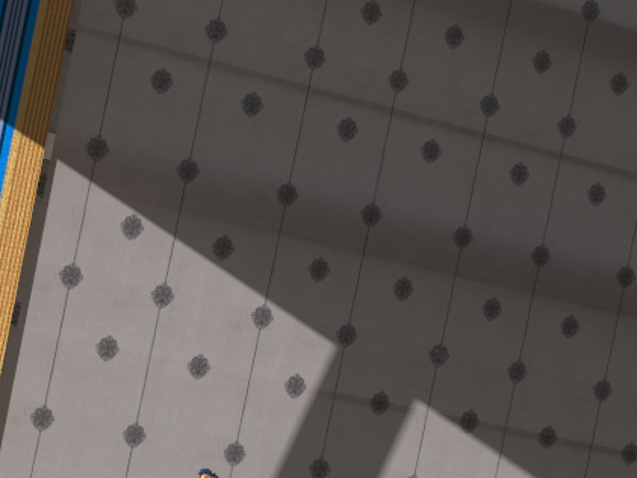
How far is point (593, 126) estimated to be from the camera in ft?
16.3

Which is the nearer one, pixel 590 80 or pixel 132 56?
pixel 132 56

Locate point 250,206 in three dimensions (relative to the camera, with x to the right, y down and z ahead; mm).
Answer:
(-231, -108, 4583)

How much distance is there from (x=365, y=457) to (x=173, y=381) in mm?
734

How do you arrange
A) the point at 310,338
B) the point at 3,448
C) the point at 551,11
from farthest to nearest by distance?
the point at 551,11
the point at 310,338
the point at 3,448

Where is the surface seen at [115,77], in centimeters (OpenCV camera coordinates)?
(-67, -52, 448)

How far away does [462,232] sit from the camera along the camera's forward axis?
4797 millimetres

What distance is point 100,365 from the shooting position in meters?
4.41

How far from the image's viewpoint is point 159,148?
14.8 feet

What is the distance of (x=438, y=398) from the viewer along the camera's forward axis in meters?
4.74

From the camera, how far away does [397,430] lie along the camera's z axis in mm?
4694

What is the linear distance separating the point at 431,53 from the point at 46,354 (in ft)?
5.57

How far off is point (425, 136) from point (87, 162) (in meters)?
1.19

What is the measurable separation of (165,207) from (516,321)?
1.33m

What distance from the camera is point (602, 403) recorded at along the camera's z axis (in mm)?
4928

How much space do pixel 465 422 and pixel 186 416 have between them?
101 centimetres

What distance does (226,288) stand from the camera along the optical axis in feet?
14.9

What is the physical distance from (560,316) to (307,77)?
4.12 feet

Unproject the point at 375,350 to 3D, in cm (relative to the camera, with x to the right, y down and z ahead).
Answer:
(20, 39, 469)

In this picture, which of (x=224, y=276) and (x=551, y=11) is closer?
(x=224, y=276)

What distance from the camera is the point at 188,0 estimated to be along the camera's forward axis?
4.56m

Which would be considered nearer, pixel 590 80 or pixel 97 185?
pixel 97 185

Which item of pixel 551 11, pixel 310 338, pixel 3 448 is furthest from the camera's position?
pixel 551 11
